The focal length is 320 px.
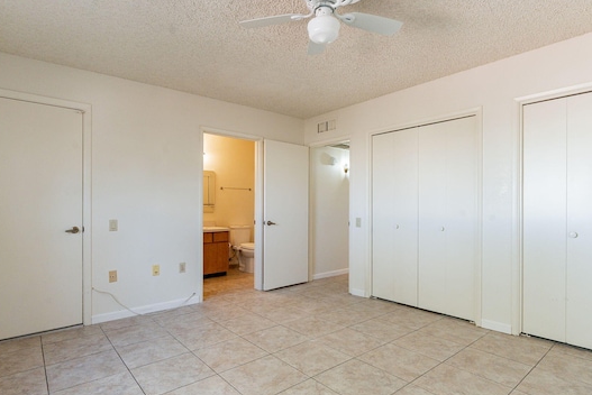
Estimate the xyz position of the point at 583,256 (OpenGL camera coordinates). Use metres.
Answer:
(2.26, -0.47, -2.54)

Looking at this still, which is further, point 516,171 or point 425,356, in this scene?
point 516,171

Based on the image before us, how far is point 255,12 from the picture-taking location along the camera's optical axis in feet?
7.31

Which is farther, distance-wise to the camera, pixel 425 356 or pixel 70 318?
pixel 70 318

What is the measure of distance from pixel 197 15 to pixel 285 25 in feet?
2.03

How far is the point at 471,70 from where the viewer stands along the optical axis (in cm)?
316

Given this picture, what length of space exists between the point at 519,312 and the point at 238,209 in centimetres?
454

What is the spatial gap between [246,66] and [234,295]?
268 centimetres

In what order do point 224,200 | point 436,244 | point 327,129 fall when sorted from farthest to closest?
point 224,200
point 327,129
point 436,244

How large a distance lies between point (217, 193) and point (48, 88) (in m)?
3.20

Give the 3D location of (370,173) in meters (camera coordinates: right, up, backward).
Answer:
(0.92, 0.29, -4.01)

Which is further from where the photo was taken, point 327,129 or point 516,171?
point 327,129

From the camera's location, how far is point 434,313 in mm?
3396

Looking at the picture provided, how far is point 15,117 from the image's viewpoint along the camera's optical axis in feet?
8.90

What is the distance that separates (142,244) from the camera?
3352 mm

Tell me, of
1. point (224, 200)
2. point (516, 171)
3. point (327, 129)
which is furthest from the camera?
point (224, 200)

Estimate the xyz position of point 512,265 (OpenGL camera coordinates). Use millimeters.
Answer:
(1910, -605, -2835)

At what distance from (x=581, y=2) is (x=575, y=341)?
2473 mm

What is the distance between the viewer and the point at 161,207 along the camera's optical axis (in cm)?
350

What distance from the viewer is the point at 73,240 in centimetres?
294

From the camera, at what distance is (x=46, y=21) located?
89.9 inches

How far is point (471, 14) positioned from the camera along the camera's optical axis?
2.26 meters

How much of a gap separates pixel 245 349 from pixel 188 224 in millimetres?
1737
